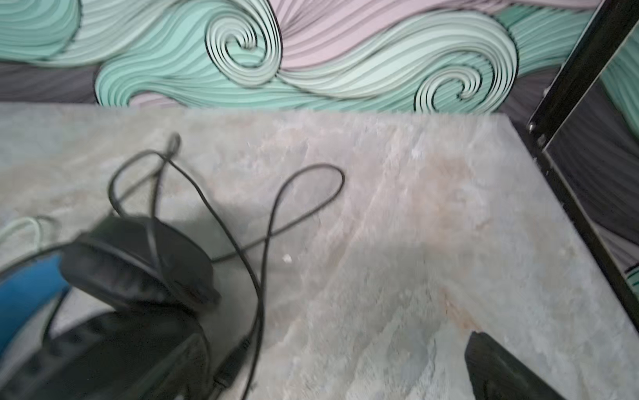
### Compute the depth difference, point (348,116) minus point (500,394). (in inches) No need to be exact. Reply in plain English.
Something like 14 inches.

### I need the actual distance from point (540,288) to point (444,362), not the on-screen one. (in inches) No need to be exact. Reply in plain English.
Somewhere around 5 inches.

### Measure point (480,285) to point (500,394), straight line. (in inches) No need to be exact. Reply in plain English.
Close to 8 inches.

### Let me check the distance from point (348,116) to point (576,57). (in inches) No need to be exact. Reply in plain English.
Somewhere around 13 inches.

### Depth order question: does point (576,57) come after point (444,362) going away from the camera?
Yes

